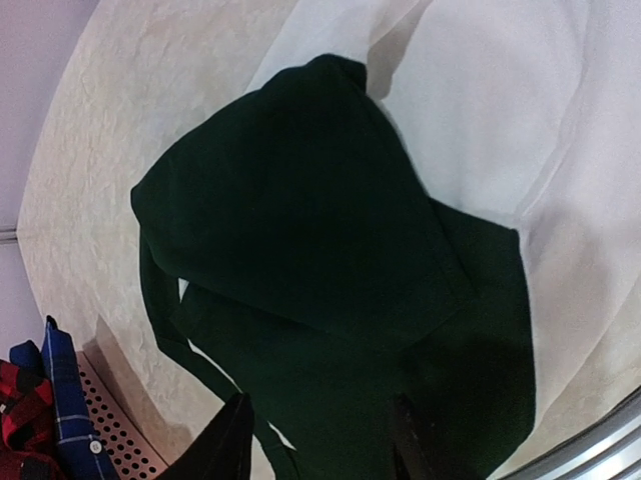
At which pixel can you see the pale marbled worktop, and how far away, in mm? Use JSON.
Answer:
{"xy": [131, 111], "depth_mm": 302}

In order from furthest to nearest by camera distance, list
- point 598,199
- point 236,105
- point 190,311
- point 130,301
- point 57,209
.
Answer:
point 57,209, point 130,301, point 190,311, point 236,105, point 598,199

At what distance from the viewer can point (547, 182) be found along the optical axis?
5.92 inches

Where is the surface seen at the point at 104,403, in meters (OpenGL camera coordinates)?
(-0.278, -0.220, -0.348)

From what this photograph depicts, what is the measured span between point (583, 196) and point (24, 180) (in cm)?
80.9

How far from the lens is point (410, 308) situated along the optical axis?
17.4 centimetres

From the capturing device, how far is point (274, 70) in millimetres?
221

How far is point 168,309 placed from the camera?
26.9cm

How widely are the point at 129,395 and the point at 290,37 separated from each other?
0.420 metres

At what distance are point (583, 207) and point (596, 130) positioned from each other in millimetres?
43

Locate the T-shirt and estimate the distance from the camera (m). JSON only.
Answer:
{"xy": [321, 260], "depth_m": 0.198}

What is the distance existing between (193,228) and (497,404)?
0.756 feet

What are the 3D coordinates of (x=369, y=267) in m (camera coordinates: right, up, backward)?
(0.028, -0.018, -0.185)

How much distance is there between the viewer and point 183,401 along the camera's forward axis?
0.963ft

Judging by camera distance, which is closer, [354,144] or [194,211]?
[354,144]

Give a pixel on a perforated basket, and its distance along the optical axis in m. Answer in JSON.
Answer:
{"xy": [115, 431], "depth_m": 0.323}

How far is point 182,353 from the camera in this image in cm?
27.8

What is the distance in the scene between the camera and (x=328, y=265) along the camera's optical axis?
19.6 cm

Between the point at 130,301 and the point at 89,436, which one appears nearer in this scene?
the point at 89,436

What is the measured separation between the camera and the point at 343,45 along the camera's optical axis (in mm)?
195
